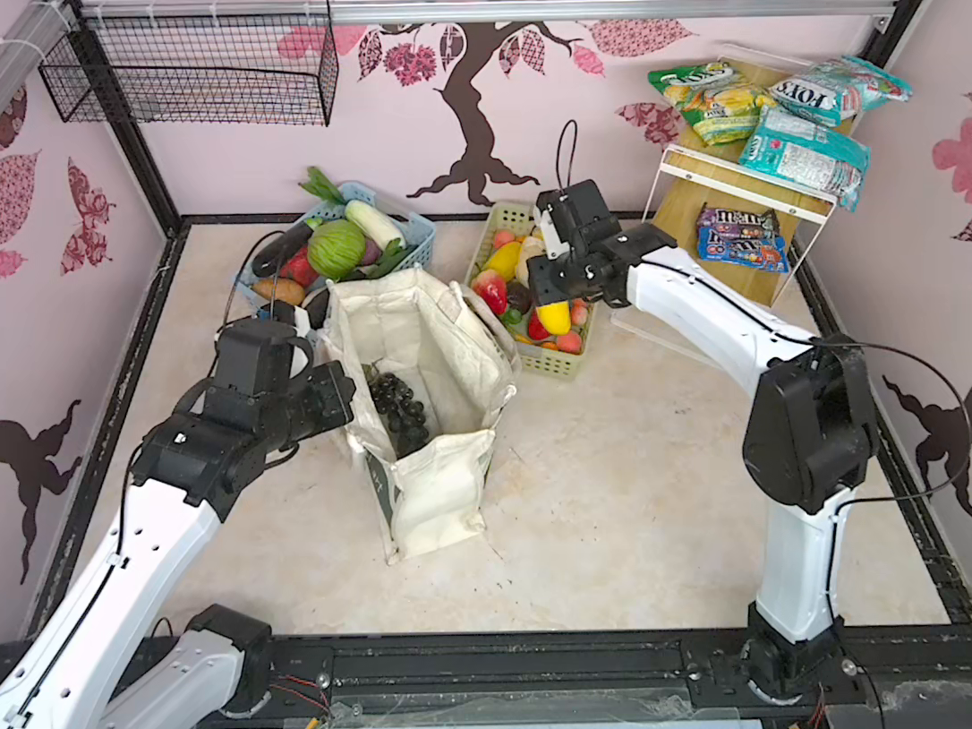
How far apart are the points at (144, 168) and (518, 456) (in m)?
0.80
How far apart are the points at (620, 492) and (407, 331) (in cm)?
37.2
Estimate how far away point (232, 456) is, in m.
0.51
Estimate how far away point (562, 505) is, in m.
0.89
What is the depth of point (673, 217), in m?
1.01
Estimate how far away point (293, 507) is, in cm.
89.7
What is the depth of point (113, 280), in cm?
106.3
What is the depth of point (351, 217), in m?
1.15
